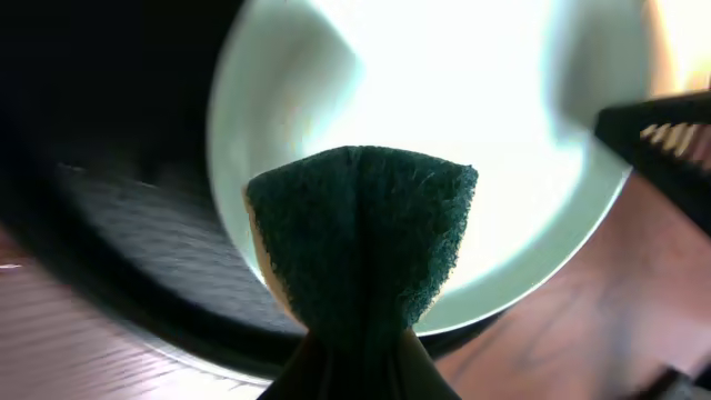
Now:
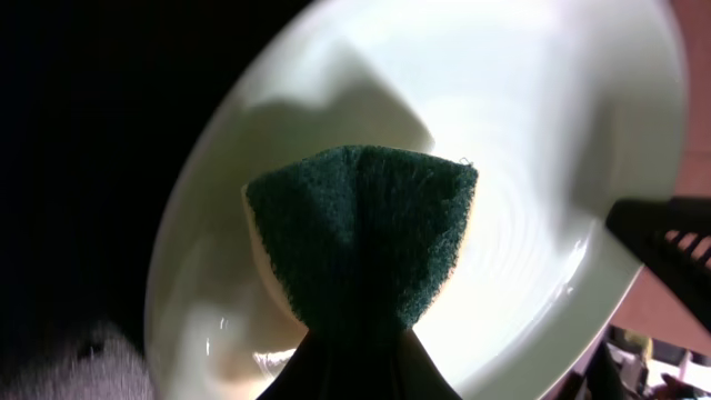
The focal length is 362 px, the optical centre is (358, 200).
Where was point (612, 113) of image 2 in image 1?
[603, 24]
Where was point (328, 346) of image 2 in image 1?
on the gripper
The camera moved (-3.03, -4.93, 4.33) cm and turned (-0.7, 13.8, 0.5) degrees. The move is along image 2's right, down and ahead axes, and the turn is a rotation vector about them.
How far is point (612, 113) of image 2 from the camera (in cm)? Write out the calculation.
In image 1: (603, 24)
Lens distortion: small
Without the rotation = (603, 24) rotated by (0.7, -13.8, -0.5) degrees = (491, 38)
Parallax in x = 491 - 612 = -121 px
Pixels from centre = 491 - 358 = 133 px
Depth = (focal length × move right - pixels from centre × move ahead) / parallax = (362 × (-3.03) - 133 × 4.33) / (-121) = (-1096.86 - 575.89) / (-121) = -1672.75 / (-121) = 13.8 cm
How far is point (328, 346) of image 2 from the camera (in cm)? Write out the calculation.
In image 1: it moves with the camera, so can't triangulate
Depth ≈ 7.3 cm
